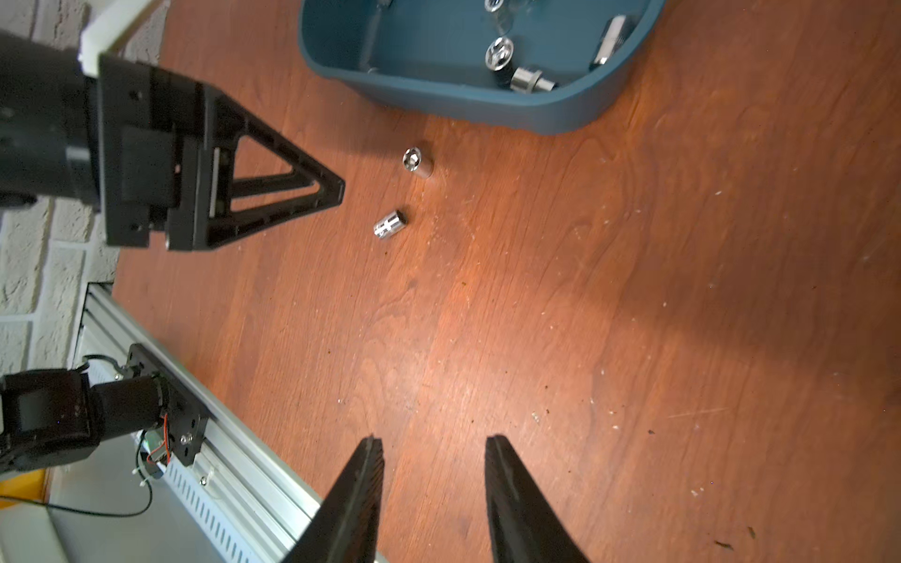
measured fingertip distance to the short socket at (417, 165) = 196 millimeters.
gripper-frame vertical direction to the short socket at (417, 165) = Up.
